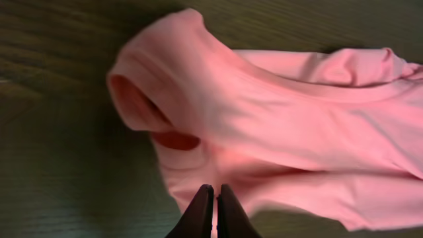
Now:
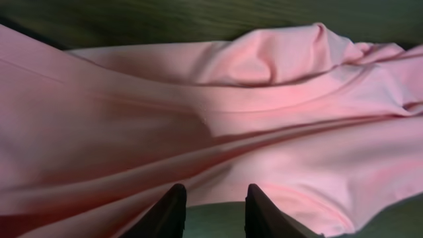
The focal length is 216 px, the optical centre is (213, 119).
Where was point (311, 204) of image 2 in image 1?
[355, 178]
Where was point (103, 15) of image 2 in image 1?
[235, 28]
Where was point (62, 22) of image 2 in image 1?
[213, 30]
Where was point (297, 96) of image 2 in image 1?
[355, 100]
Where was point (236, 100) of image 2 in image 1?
[314, 97]
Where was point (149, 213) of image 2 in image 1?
on the gripper
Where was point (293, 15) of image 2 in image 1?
[354, 38]
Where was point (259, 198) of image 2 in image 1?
on the gripper
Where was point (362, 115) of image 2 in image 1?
[400, 121]
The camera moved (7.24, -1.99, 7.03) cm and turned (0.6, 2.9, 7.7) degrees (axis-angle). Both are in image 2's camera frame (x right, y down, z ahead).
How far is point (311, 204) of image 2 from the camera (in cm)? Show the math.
Match in image 1: (355, 178)
Lens distortion: small
With the camera's turn undone = (355, 178) rotated by (-0.6, -2.9, -7.7) degrees = (347, 160)
Parallax in y = 160 - 204 = -44 px
Pixels from centre = 160 - 119 = 41 px
Depth = (focal length × move down - pixels from centre × move ahead) / parallax = (216 × (-1.99) - 41 × 7.03) / (-44) = (-429.84 - 288.23) / (-44) = -718.07 / (-44) = 16.3 cm
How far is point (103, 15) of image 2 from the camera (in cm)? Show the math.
Match in image 1: (235, 28)
Lens distortion: small
With the camera's turn undone = (235, 28) rotated by (-0.6, -2.9, -7.7) degrees = (212, 29)
Parallax in x = 212 - 103 = 109 px
Pixels from centre = 212 - 213 = -1 px
Depth = (focal length × move right - pixels from centre × move ahead) / parallax = (216 × 7.24 - (-1) × 7.03) / 109 = (1563.84 - (-7.03)) / 109 = 1570.87 / 109 = 14.4 cm
